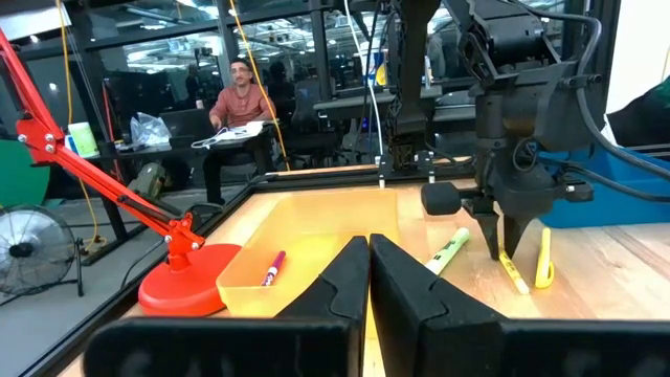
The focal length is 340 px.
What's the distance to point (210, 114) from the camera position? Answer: 2.24 m
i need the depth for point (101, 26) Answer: 3.14 m
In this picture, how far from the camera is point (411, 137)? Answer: 0.73 m
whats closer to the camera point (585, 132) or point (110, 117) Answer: point (585, 132)
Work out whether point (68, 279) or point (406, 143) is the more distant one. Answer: point (68, 279)
